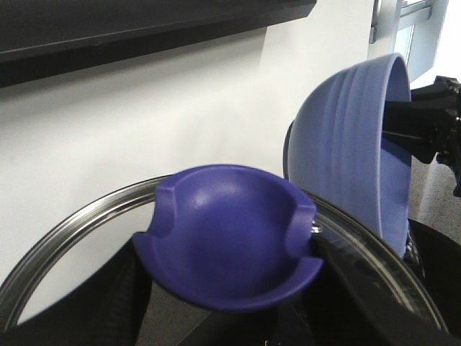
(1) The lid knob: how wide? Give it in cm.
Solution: 5.5 cm
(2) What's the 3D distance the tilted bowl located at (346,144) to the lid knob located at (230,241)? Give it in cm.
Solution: 12.6 cm
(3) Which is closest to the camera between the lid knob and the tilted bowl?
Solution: The lid knob
